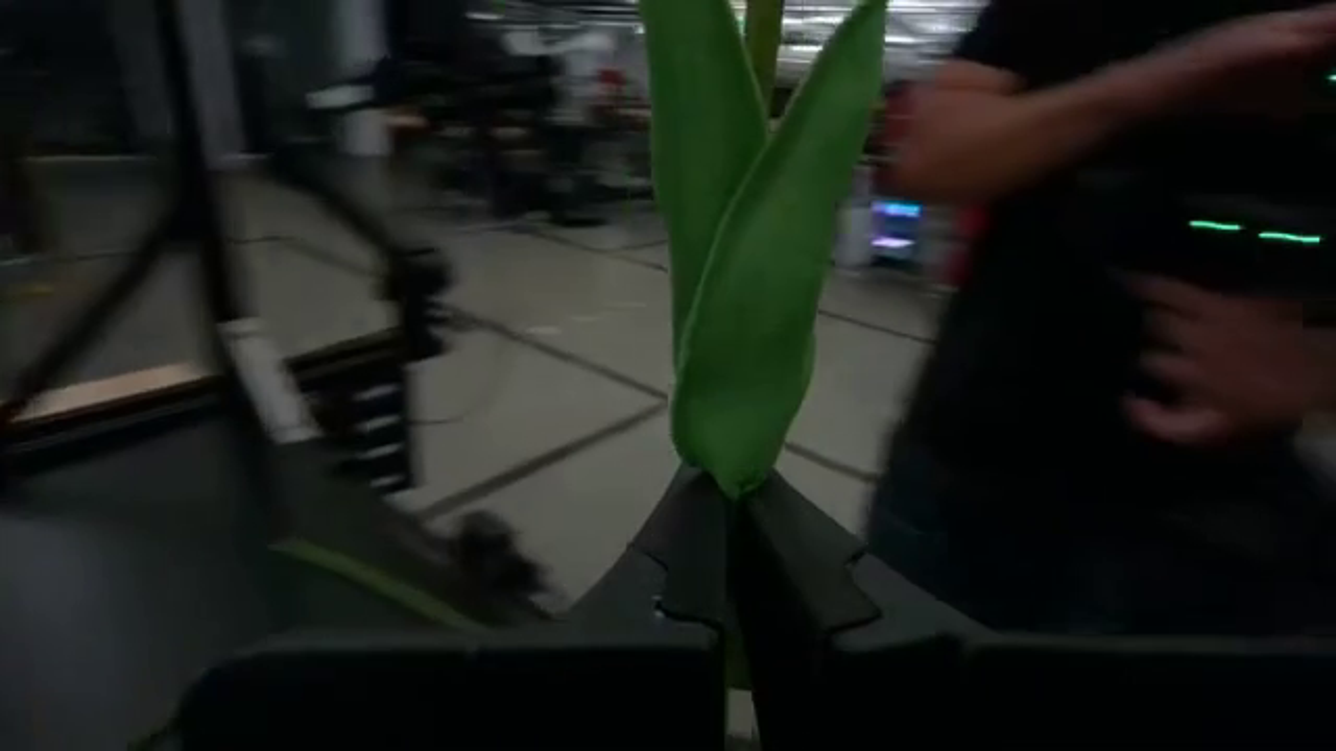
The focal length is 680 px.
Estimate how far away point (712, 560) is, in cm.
7.2
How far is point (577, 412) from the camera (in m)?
2.693
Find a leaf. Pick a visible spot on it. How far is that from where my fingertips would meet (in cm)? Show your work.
Where the fingertips would meet: pixel (735, 499), depth ≈ 11.0 cm
Leaf: pixel (744, 368), depth ≈ 9.5 cm
Ahead = object depth − fingertip depth = 9.5 − 11.0 = -1.5 cm
Right of the fingertips ≈ 0.0 cm
Down from the fingertips ≈ -2.1 cm
Straight-line distance = √(ahead² + right² + down²) = √((-1.5)² + 0.0² + (-2.1)²) = 2.6 cm
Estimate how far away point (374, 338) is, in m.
0.935
